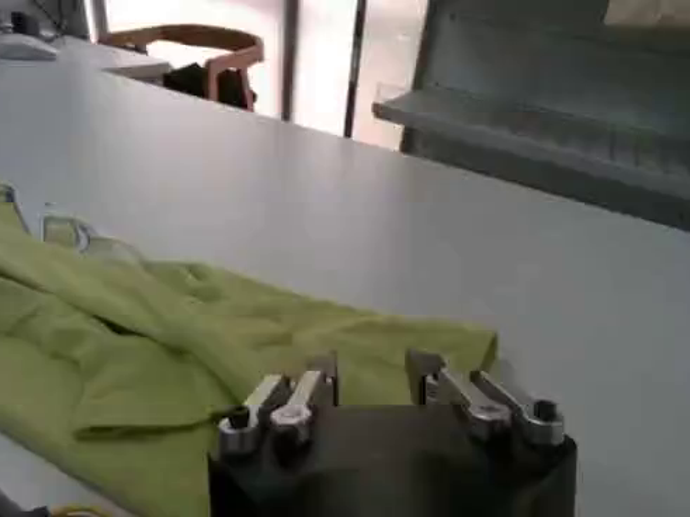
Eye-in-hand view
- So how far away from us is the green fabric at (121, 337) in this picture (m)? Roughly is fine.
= 0.28
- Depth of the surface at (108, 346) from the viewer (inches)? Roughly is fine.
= 11
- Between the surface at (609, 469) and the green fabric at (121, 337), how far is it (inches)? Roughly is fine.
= 11
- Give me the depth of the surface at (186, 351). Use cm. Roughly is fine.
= 28
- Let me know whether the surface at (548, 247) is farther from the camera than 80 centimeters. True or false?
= False.
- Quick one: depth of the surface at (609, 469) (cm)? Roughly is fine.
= 24
